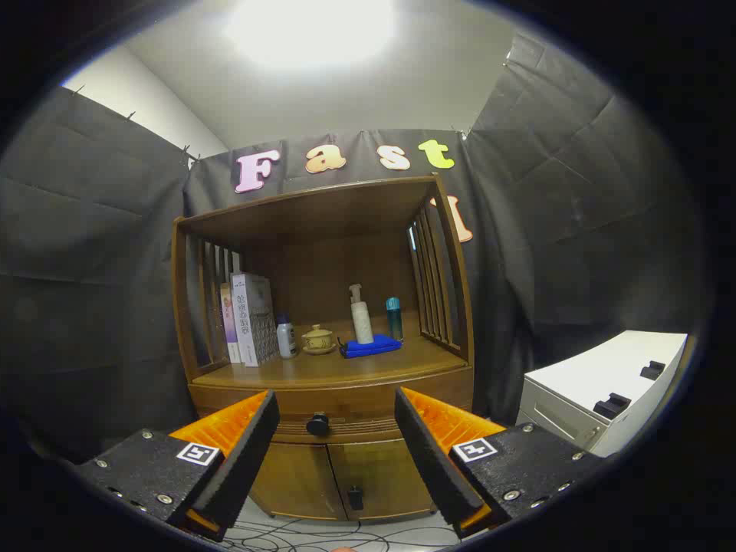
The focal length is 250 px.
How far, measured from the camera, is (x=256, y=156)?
4.460 ft

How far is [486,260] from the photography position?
4.140ft

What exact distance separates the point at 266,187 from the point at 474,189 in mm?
1245

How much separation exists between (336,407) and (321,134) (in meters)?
1.773

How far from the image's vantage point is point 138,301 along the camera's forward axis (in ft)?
2.248

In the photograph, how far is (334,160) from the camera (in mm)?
1388

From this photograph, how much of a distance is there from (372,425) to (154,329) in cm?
95.3

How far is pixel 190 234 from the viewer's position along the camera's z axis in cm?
46.3

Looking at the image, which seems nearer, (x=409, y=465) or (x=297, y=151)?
(x=409, y=465)

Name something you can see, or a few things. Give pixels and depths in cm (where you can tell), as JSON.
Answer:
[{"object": "small white bottle", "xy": [286, 337], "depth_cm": 58.1}, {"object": "teal bottle", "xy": [394, 318], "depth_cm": 64.4}, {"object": "white box", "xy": [602, 387]}, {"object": "cabinet", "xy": [326, 460], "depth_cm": 33.5}, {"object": "saucer", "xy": [319, 351], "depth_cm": 59.5}, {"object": "white pump bottle", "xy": [361, 316], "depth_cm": 65.1}]

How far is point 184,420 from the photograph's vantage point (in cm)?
66.3

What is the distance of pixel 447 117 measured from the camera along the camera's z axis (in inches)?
68.91

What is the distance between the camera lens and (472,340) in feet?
1.279

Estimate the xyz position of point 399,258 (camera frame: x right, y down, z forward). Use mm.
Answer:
(98, -61, 763)

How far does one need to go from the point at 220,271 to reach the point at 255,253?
7.43 inches

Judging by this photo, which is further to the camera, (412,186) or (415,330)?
(415,330)

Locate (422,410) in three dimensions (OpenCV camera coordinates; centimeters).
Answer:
(3.2, 8.1, 11.4)

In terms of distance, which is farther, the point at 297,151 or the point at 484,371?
the point at 297,151
